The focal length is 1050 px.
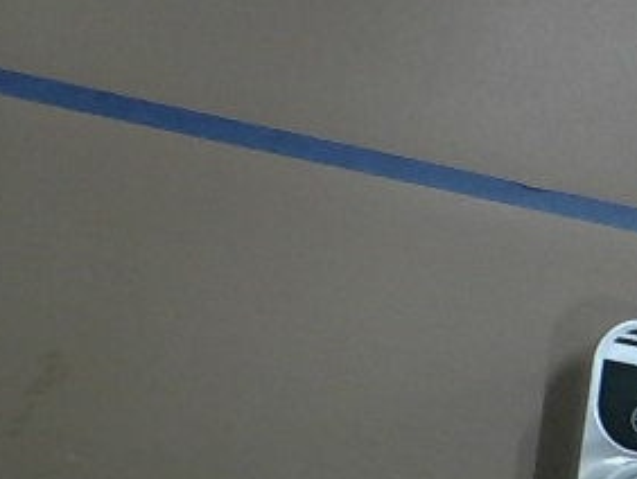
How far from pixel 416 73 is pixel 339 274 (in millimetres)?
89

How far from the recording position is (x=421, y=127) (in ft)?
1.431

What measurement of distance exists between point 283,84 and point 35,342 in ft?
0.464

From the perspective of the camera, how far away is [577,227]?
0.442 m

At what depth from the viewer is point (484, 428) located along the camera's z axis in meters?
0.418

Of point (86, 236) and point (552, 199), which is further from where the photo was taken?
point (552, 199)

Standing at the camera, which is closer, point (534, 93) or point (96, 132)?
point (96, 132)

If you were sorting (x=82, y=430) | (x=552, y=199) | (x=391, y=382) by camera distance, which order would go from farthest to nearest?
(x=552, y=199) > (x=391, y=382) > (x=82, y=430)

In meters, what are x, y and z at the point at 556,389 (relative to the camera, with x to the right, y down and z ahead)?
(0.096, 0.061, 0.427)

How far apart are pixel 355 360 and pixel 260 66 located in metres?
0.123

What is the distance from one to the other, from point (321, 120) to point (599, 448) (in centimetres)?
16.7

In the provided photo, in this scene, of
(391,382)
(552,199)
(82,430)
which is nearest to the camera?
(82,430)

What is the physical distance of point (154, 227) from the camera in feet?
1.338

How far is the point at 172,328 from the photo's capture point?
15.82 inches

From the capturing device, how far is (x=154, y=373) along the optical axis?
39.7cm

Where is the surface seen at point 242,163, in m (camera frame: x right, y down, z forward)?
(-0.030, -0.030, 0.419)

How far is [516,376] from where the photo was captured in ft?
1.393

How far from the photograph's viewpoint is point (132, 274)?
403mm

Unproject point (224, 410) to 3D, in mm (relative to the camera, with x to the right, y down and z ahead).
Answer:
(-36, 66, 400)

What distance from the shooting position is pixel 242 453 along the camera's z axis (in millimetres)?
398

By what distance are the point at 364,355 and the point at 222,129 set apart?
0.105 metres

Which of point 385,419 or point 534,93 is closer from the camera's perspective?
point 385,419

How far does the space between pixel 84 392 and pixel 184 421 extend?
0.040 metres
